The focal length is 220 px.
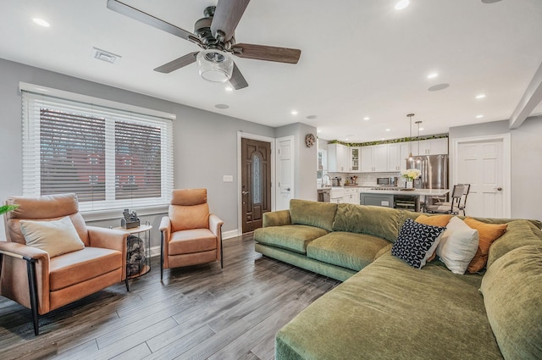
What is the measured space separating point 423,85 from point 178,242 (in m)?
3.84

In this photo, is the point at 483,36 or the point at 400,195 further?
the point at 400,195

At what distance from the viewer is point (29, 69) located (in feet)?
8.33

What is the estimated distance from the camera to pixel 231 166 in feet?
14.9

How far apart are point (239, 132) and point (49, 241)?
3353 millimetres

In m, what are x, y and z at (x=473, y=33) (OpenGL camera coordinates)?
(1.78, 1.29, -1.94)

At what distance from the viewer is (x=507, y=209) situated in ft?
15.7

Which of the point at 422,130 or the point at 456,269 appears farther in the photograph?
the point at 422,130

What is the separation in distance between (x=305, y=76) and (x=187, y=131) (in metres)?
2.25

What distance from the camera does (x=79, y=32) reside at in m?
1.95

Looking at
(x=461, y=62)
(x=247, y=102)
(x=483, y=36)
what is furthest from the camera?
(x=247, y=102)

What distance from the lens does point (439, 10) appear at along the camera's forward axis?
1.68 m

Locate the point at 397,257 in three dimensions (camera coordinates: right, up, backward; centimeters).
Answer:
(116, -71, -201)

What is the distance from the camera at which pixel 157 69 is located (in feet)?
6.81

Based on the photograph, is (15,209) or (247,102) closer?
(15,209)

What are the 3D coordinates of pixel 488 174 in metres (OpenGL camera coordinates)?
(5.01, 0.12, -5.07)

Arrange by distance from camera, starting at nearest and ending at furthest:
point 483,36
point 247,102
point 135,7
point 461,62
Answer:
point 135,7 → point 483,36 → point 461,62 → point 247,102

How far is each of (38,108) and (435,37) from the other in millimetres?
4305

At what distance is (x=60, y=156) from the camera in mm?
2717

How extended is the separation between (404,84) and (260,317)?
10.9 feet

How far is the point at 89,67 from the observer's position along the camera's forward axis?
2561mm

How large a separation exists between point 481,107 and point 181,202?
5.39m

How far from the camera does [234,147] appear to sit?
459cm
